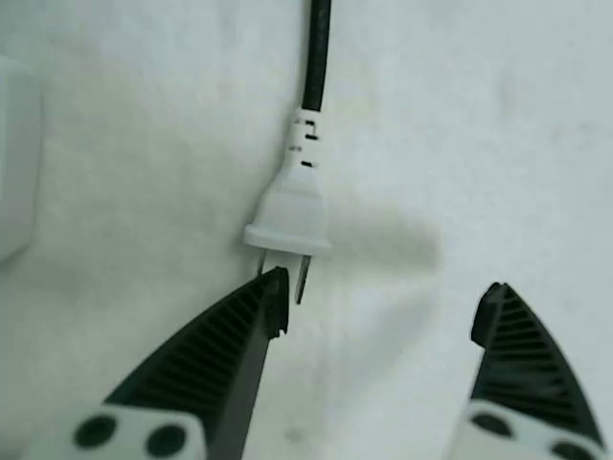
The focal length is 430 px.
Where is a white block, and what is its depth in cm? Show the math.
Pixel: (14, 163)
Edge pixels: (21, 63), (21, 248)
Size in the image = 248 - 63 = 185 px
Actual size ~ 4.8 cm
Depth = focal length * actual size / size in the image = 430 * 4.8 / 185 = 11.2 cm
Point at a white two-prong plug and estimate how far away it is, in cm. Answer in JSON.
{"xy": [287, 212], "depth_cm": 11.4}
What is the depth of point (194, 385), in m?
0.086
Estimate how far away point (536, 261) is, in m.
0.138
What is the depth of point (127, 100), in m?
0.113
